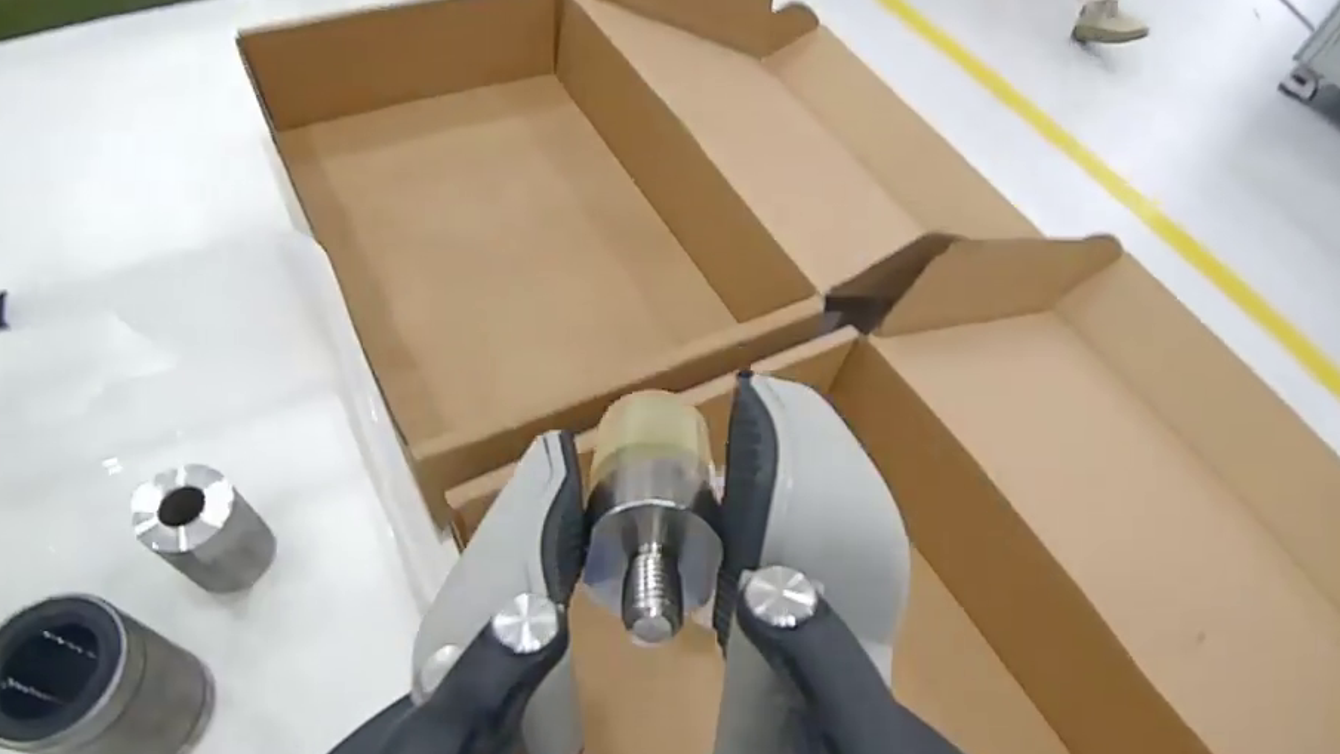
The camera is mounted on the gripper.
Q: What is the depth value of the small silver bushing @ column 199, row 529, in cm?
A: The camera is 27.2 cm from the small silver bushing @ column 199, row 529.
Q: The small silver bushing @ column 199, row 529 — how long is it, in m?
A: About 0.061 m, I think.
